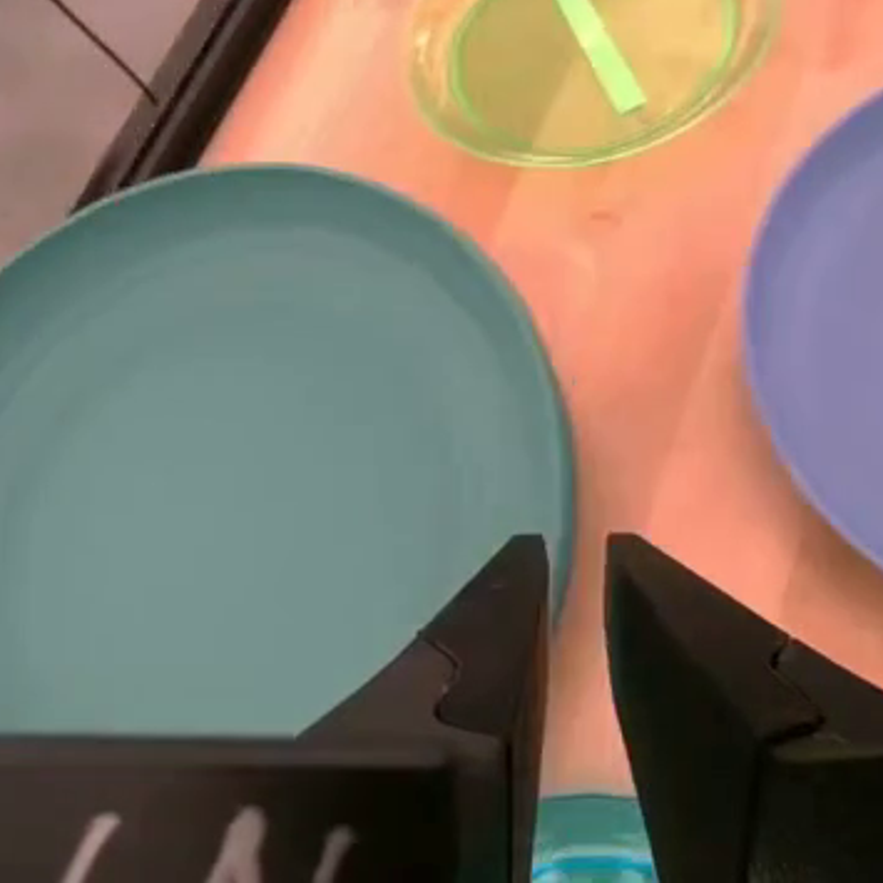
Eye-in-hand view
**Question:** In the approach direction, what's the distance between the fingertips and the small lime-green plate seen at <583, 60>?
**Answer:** approx. 11.2 inches

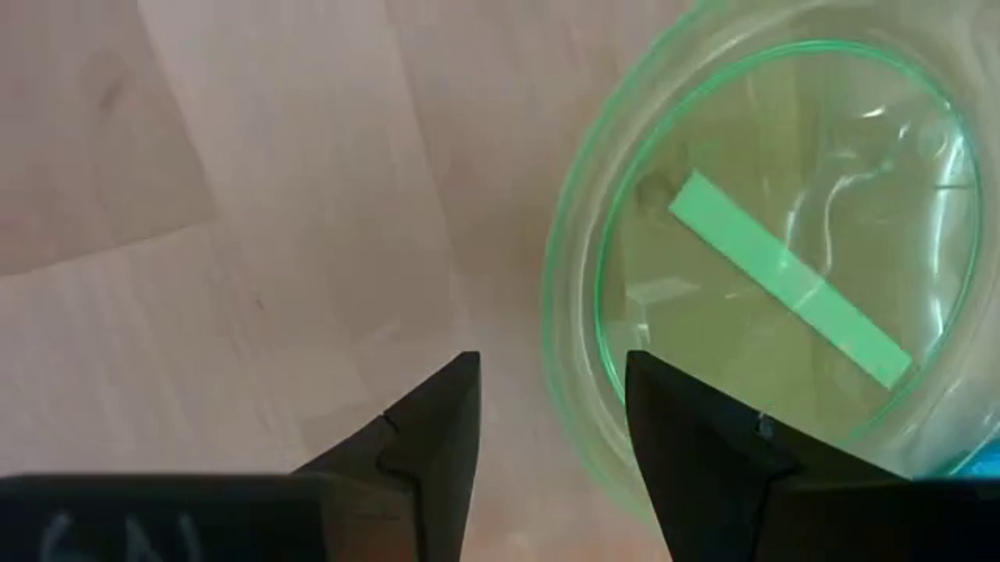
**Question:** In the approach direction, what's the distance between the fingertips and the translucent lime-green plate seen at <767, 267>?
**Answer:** approx. 1.5 inches

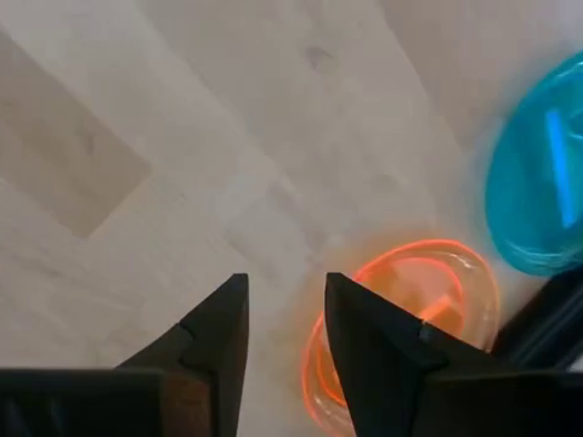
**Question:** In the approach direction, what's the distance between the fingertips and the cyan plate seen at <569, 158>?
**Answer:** approx. 6.9 inches

